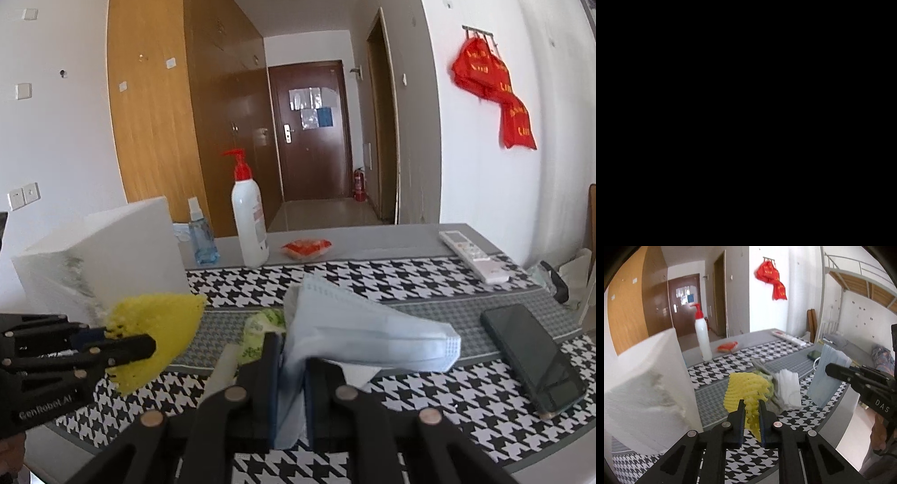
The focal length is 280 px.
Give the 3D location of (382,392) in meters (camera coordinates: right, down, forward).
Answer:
(0.075, 0.130, 0.206)

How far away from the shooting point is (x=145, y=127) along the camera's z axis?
4.371 ft

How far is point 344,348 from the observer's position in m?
0.10

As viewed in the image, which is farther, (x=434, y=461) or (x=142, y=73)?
(x=142, y=73)

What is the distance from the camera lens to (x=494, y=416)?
0.15 metres

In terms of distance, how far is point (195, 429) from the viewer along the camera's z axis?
0.06 m

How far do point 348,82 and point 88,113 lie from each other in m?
3.22

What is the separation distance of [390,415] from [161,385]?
252 millimetres

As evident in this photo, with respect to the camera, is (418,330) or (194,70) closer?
(418,330)

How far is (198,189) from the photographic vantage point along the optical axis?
1471mm

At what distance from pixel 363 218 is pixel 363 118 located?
4.471 ft

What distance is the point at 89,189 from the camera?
1.18 metres

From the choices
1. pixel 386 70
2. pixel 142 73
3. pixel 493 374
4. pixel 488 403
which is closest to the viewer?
pixel 488 403

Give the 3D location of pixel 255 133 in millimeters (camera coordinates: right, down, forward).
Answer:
(-426, -1118, 2654)

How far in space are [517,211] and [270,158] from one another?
2763 mm

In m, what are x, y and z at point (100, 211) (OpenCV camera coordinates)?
(-1.122, -0.210, 1.270)

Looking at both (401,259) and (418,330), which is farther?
(401,259)

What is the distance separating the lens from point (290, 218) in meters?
3.20

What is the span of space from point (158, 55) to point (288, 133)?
2.61 meters

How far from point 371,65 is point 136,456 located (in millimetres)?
2965

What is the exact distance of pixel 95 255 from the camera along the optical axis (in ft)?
0.67

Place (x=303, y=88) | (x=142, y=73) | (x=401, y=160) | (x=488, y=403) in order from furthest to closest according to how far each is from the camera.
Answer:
1. (x=303, y=88)
2. (x=401, y=160)
3. (x=142, y=73)
4. (x=488, y=403)

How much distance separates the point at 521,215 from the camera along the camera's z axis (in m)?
1.22
